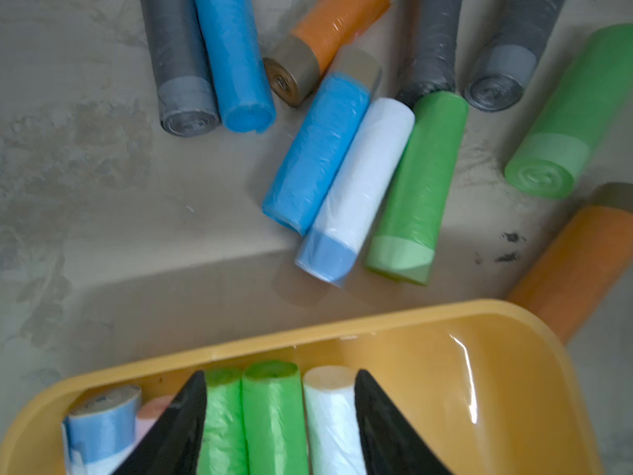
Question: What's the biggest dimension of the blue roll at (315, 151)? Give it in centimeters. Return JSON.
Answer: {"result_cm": 14.9}

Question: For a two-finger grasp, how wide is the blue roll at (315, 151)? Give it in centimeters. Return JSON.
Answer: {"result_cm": 4.2}

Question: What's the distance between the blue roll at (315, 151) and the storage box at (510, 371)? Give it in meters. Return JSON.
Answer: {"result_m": 0.218}

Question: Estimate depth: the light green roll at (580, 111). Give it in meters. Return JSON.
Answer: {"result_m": 0.216}

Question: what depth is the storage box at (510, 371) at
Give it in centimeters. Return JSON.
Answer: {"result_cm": 20.2}

